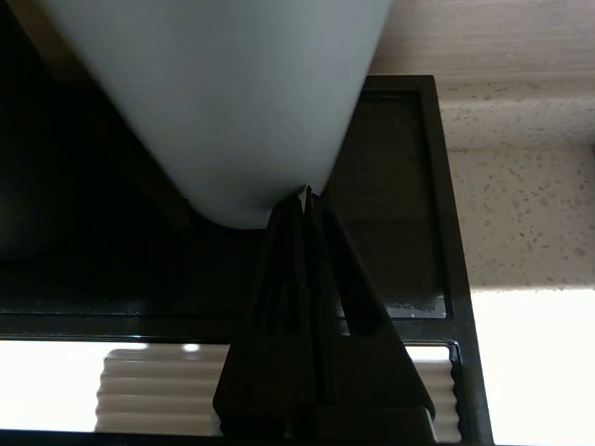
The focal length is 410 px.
* **pixel <582, 175> depth value:** 0.25 m
* **pixel <501, 357> camera depth:** 0.21 m
* **pixel <569, 193> distance from pixel <478, 270>:** 0.08 m
* **pixel <569, 193> camera depth:** 0.25 m
* **distance pixel <509, 322> to pixel <540, 247>:** 0.05 m
